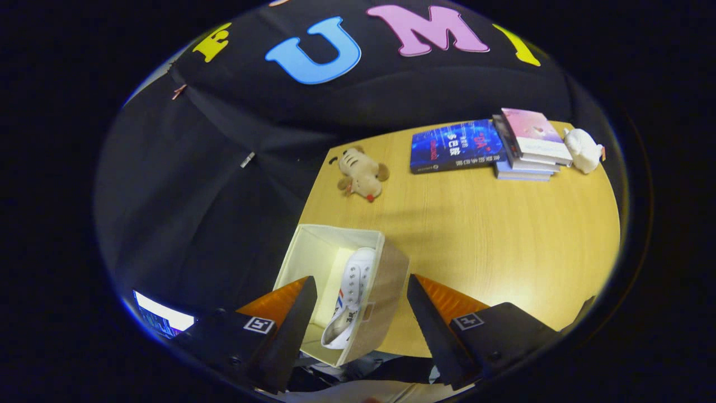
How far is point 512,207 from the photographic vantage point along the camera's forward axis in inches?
12.49

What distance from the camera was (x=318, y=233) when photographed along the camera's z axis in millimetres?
374

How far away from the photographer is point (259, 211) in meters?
0.846

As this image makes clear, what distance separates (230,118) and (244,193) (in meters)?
0.500

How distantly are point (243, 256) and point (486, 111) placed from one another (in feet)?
4.223

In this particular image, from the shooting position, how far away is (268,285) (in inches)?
30.38

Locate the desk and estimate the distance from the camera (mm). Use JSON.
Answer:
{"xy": [504, 235], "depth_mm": 302}

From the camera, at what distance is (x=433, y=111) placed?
580 millimetres

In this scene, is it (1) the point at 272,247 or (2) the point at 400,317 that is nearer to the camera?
(2) the point at 400,317

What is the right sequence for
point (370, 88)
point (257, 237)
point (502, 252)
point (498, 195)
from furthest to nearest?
point (257, 237)
point (370, 88)
point (498, 195)
point (502, 252)

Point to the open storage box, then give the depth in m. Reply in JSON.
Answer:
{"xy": [386, 296], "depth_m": 0.280}

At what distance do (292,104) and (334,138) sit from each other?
0.944 ft

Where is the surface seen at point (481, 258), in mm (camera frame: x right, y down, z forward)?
(243, 117, 309)

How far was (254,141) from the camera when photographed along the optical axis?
0.821m

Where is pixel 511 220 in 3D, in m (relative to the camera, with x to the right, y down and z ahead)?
(0.326, 0.030, 0.306)

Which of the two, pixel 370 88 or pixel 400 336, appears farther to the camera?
pixel 370 88

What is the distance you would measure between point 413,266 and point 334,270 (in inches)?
7.68

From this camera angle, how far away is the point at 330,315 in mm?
368

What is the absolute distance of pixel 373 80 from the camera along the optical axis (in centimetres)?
51.0
